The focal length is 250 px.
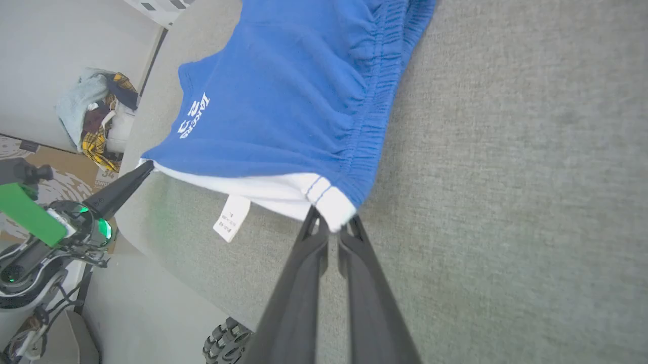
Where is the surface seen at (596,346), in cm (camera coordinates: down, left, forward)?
(6.3, -10.3, 8.8)

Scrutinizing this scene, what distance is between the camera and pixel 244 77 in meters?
0.222

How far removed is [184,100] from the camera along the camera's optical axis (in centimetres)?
30.6

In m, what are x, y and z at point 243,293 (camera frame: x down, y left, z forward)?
(0.095, 0.068, 0.209)

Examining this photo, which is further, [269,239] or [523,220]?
[269,239]

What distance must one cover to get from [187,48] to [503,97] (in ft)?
1.443

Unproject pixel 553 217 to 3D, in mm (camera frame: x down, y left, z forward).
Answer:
(15, -94, 101)

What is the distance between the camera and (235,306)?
0.213m

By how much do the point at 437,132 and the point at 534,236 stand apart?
0.064 m

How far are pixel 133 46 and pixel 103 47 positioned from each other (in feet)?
0.586

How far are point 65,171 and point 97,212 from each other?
145.4cm

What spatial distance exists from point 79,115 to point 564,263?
168.8 centimetres

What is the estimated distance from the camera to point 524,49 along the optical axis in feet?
0.380

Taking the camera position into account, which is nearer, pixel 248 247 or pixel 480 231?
pixel 480 231

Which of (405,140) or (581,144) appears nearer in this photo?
(581,144)

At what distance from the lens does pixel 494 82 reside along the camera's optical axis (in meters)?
0.121

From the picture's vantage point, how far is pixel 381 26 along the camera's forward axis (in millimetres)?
150

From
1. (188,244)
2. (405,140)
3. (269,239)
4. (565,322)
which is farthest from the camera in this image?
(188,244)

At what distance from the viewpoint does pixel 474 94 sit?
12.5cm

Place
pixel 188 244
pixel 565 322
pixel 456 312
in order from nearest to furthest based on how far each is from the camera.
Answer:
1. pixel 565 322
2. pixel 456 312
3. pixel 188 244

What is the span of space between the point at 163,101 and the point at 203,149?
0.251 metres

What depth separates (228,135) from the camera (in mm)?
213

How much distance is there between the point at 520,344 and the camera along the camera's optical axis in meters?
0.102
